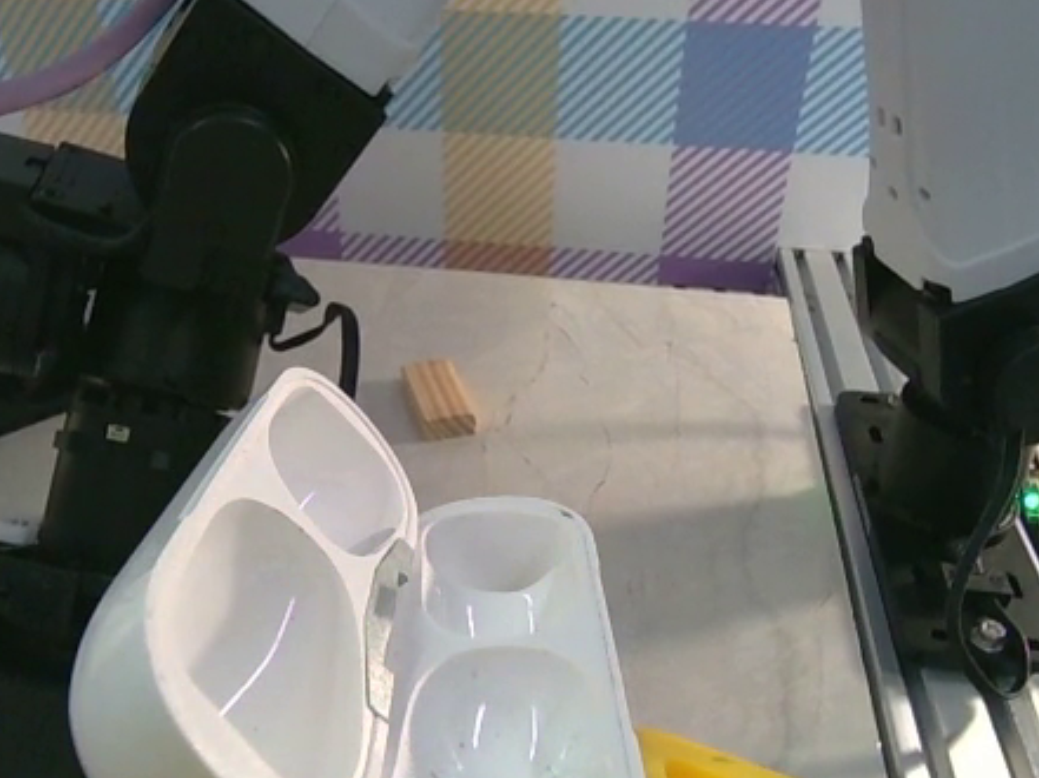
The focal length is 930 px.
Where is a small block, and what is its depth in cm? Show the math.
Location: (446, 413)
Edge pixels: (412, 409), (466, 391)
Size in pixels = √((466 − 412)² + (409 − 391)²) = 57 px
True size ≈ 3.2 cm
Depth = focal length × true size / size in pixels = 930 × 3.2 / 57 = 52.2 cm
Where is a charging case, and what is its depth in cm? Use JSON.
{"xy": [314, 666], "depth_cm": 6.6}
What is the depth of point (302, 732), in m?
0.060
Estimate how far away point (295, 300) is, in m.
0.301
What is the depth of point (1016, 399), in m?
0.357
